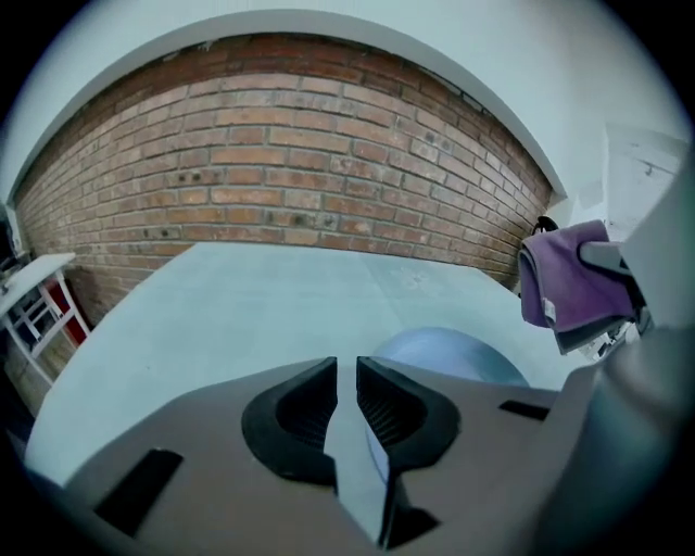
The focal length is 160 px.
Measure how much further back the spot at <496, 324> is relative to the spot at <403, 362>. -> Approximately 11.8 cm.
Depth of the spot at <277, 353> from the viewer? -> Approximately 18.9 cm.
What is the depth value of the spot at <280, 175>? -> Approximately 40.2 cm.
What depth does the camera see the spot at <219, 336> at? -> Approximately 18.6 cm.
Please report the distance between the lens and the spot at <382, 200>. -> Approximately 49.5 cm.
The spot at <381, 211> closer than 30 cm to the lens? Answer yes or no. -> No.
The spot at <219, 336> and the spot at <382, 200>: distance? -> Approximately 53.5 cm.
